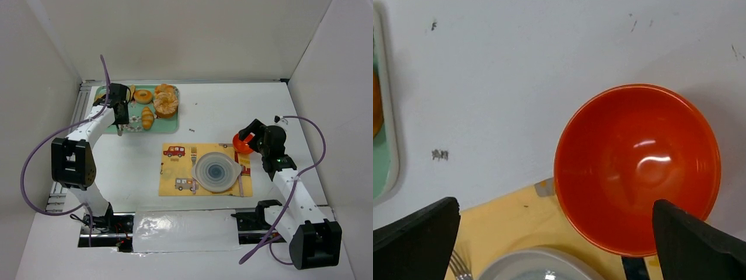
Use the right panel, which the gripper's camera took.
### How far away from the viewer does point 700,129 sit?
Roughly 19.7 centimeters.

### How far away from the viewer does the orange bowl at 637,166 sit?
Roughly 24.1 centimeters.

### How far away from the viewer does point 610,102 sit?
Roughly 23.2 centimeters.

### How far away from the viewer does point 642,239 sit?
Roughly 21.2 centimeters.

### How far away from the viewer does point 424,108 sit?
Roughly 42.7 centimeters.

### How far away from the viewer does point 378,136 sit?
Roughly 46.7 centimeters.

